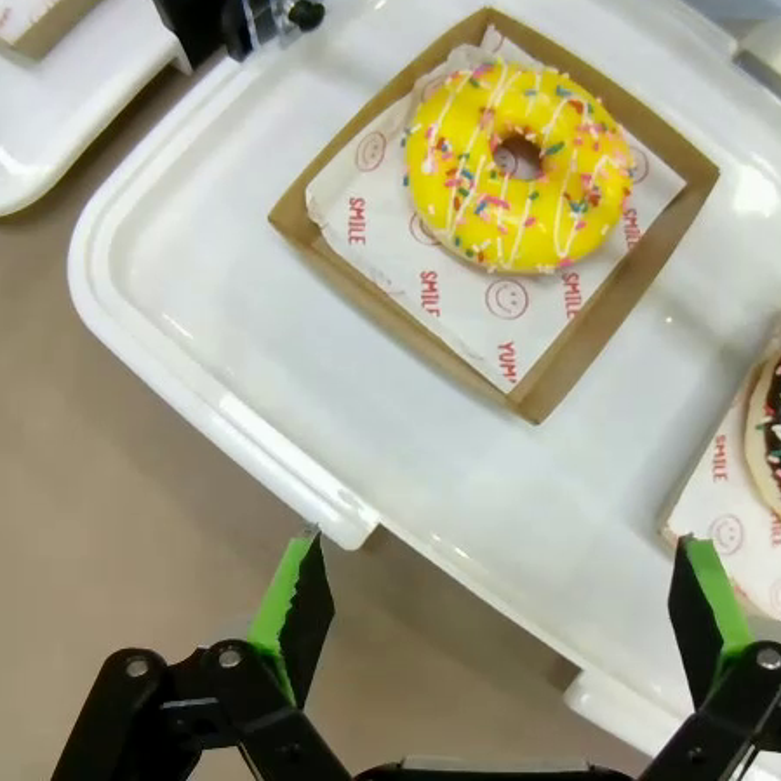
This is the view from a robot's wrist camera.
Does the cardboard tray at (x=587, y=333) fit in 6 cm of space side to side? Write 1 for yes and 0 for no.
0
